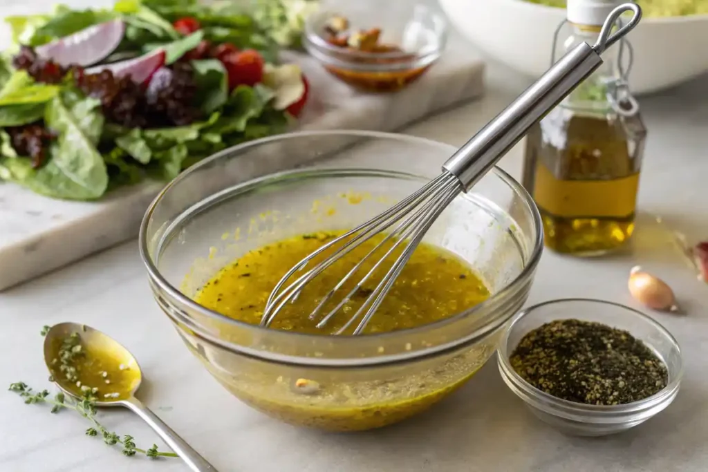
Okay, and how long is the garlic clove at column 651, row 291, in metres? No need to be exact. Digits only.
0.03
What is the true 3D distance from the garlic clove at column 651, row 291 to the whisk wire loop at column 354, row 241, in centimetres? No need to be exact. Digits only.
18
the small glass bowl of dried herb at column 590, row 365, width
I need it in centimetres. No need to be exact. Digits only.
9
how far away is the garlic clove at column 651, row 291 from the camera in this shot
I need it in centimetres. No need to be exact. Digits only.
66
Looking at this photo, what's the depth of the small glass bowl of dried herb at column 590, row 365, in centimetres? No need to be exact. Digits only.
59
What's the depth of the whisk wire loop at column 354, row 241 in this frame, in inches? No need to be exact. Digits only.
22
